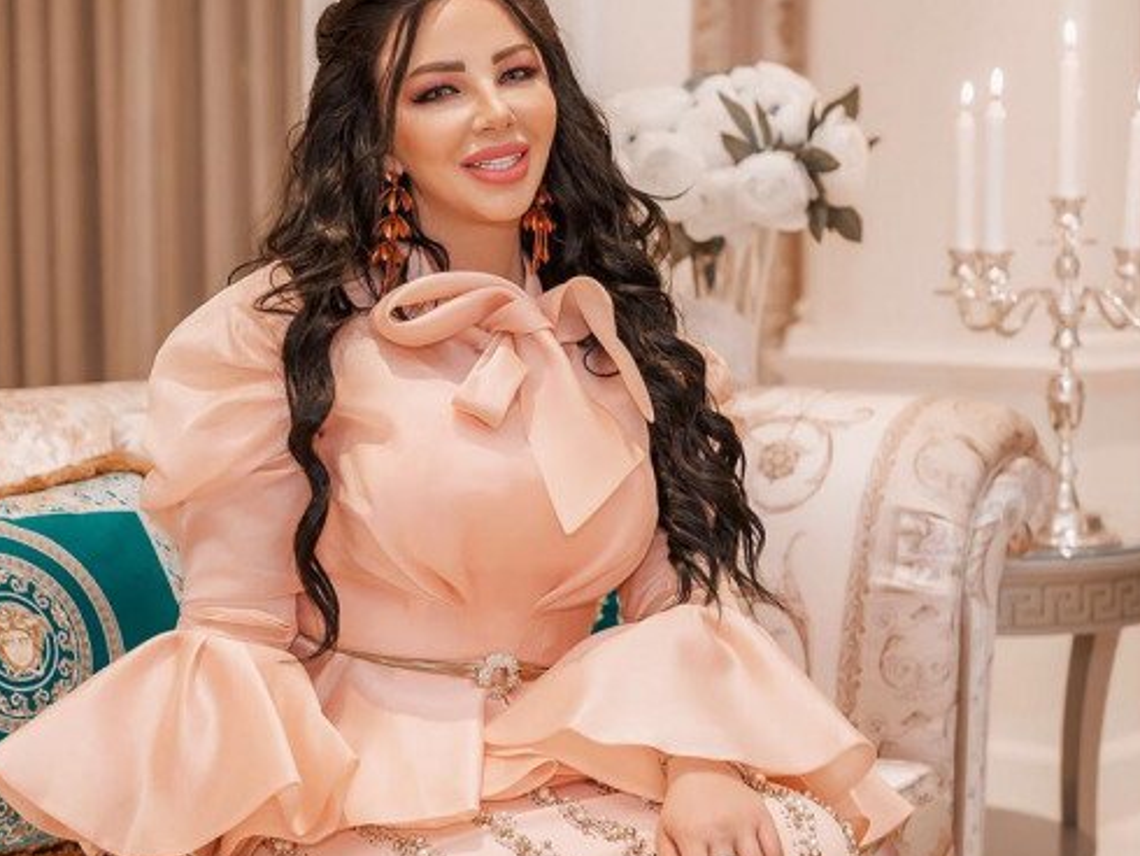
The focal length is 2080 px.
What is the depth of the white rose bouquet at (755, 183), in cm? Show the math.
Edge pixels: (618, 163), (860, 93)
True span ≈ 32.8 cm
Span in the image = √((860 - 618)² + (163 - 93)²) = 252 px
Distance from the camera = focal length × true span / span in the image = 2080 × 32.8 / 252 = 270.7 cm
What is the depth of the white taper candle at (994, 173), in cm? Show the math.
Edge pixels: (992, 69), (993, 255)
True span ≈ 23.8 cm
Span in the image = √((993 - 992)² + (255 - 69)²) = 186 px
Distance from the camera = focal length × true span / span in the image = 2080 × 23.8 / 186 = 266.2 cm
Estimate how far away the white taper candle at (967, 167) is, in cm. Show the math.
Edge pixels: (965, 82), (965, 254)
True span ≈ 22.3 cm
Span in the image = 254 - 82 = 172 px
Distance from the camera = focal length × true span / span in the image = 2080 × 22.3 / 172 = 269.7 cm
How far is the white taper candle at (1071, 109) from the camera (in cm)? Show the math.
Edge pixels: (1069, 17), (1069, 202)
True span ≈ 23.5 cm
Span in the image = 202 - 17 = 185 px
Distance from the camera = focal length × true span / span in the image = 2080 × 23.5 / 185 = 264.2 cm
